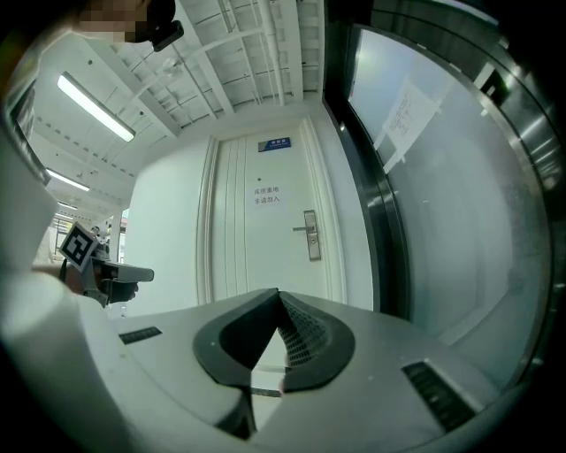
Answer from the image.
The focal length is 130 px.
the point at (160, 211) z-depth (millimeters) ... 1049
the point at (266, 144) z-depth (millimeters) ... 1117
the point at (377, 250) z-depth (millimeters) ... 712
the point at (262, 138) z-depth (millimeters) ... 1144
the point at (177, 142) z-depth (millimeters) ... 1294
